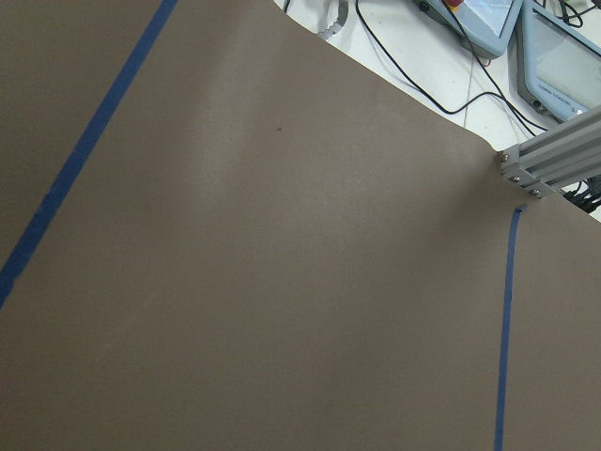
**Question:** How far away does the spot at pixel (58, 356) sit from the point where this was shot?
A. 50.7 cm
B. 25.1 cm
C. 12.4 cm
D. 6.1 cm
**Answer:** B.

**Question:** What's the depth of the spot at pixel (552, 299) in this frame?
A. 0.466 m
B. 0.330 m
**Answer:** A.

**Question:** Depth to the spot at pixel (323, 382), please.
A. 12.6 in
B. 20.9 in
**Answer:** A.

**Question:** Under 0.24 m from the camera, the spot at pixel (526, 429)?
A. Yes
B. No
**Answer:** B.

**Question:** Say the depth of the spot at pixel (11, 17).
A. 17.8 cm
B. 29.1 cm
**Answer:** B.

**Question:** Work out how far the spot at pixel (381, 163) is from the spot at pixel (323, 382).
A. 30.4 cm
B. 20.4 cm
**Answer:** B.

